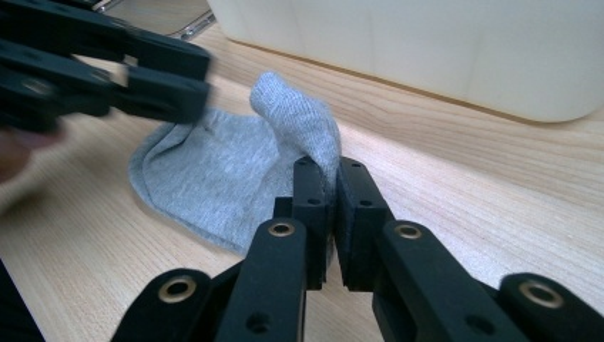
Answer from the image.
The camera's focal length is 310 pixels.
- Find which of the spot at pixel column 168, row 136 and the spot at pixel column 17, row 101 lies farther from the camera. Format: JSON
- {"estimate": "spot at pixel column 168, row 136"}
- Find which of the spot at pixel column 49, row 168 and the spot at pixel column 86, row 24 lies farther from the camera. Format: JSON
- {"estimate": "spot at pixel column 49, row 168"}
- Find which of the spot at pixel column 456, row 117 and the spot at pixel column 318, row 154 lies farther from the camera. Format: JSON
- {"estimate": "spot at pixel column 456, row 117"}
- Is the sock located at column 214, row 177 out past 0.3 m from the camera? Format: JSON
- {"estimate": false}
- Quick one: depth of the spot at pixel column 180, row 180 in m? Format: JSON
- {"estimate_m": 0.184}
